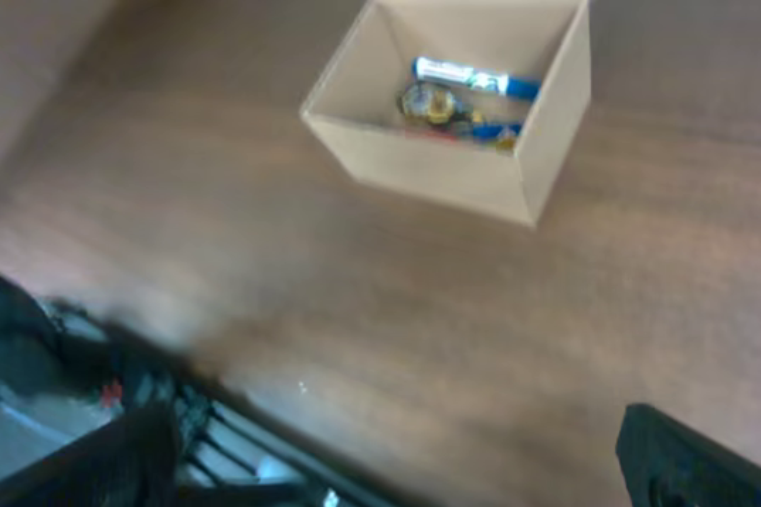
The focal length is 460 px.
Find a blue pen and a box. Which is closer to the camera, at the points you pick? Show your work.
Blue pen: pixel (448, 72), depth ≈ 43.9 cm
Box: pixel (520, 37), depth ≈ 37.7 cm
Comparison: 37.7 < 43.9
Closer: box
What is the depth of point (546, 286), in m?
0.351
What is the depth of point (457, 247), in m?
0.394
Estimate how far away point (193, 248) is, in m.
0.515
